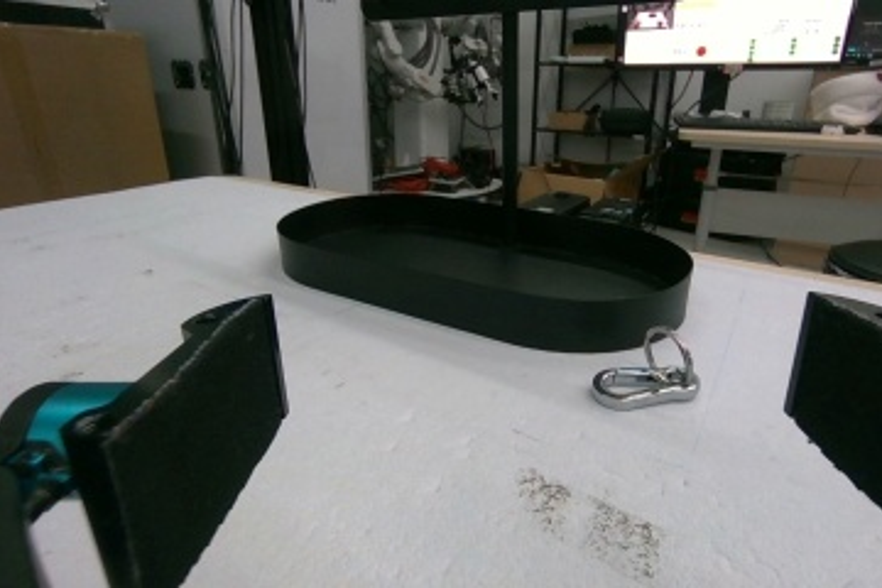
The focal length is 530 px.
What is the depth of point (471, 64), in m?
2.84
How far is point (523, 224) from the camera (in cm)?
42.3
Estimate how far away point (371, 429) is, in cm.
21.3
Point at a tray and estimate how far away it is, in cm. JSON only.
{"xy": [486, 268], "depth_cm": 38.3}
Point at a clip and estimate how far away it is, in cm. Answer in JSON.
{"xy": [643, 376], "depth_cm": 24.2}
